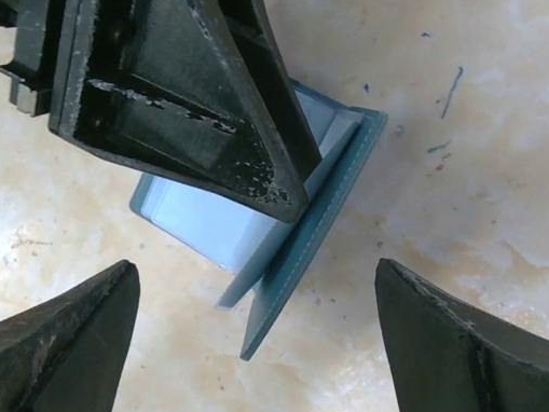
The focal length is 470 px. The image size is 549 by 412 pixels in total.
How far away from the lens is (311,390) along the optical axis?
0.246 meters

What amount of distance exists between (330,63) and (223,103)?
101 millimetres

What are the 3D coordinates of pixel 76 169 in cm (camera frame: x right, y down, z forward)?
(-11.8, -2.2, 27.6)

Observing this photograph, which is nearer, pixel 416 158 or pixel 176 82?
pixel 176 82

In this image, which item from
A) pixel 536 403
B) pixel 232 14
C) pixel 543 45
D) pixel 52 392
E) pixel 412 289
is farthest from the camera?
pixel 543 45

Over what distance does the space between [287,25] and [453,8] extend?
7.8 cm

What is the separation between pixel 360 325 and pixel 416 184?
0.075 metres

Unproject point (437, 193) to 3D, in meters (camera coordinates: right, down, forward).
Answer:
(0.077, -0.006, 0.221)

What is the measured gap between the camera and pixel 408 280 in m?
0.123

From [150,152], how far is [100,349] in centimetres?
7.0

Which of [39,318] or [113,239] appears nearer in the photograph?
[39,318]

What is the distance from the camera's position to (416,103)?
0.722ft

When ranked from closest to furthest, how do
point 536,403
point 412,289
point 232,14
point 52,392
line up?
point 536,403 → point 52,392 → point 412,289 → point 232,14

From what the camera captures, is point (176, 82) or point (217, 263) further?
point (217, 263)

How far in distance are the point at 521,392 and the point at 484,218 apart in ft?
0.535

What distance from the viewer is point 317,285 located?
0.788 feet

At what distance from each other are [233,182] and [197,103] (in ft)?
0.093

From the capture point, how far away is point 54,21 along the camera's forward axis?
13.9cm

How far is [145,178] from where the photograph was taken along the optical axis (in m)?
0.261

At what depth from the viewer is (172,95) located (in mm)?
149

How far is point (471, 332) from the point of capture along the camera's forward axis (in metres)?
0.089

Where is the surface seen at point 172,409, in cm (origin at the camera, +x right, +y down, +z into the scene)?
(-6.0, 11.8, 27.0)

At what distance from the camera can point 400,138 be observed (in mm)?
223
